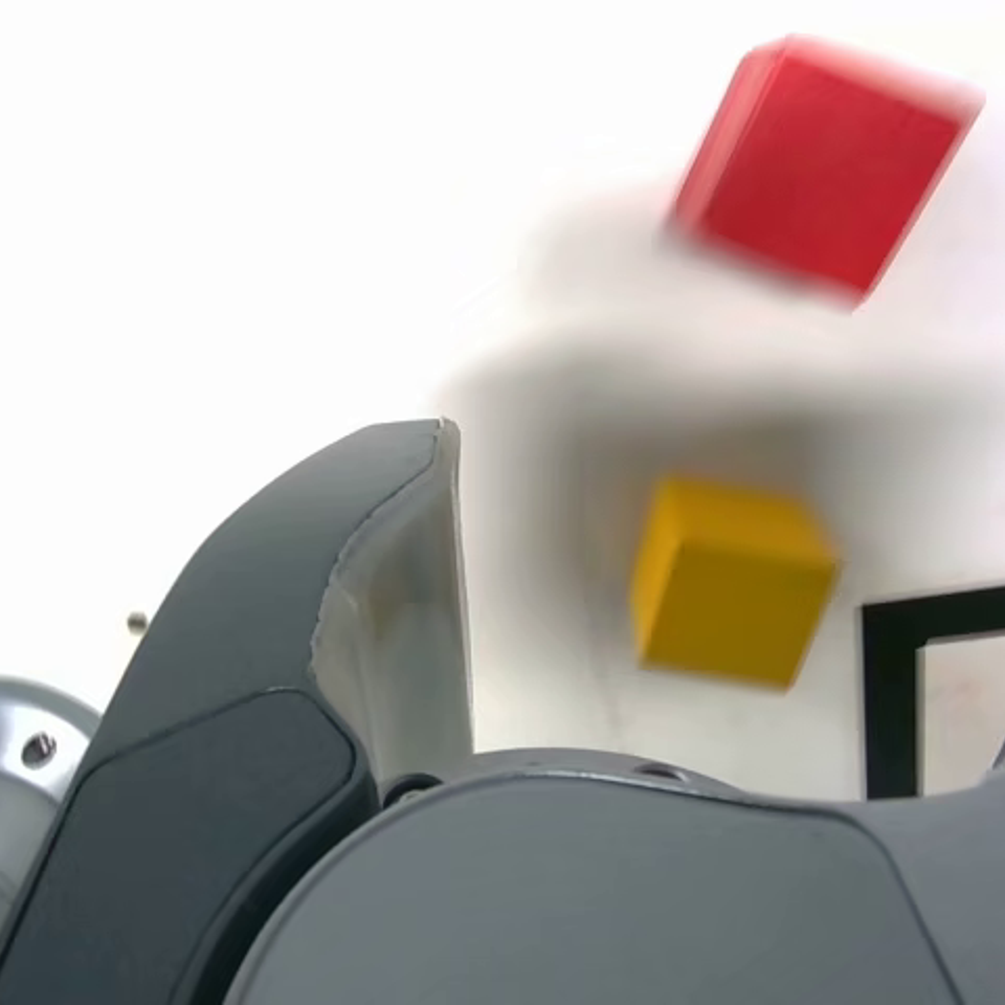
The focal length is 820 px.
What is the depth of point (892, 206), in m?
0.161
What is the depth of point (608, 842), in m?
0.056
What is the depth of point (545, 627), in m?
0.261
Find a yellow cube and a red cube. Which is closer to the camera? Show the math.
Yellow cube: at (733, 581), depth: about 20.1 cm
Red cube: at (821, 166), depth: about 15.9 cm
Depths: 15.9 < 20.1
Closer: red cube
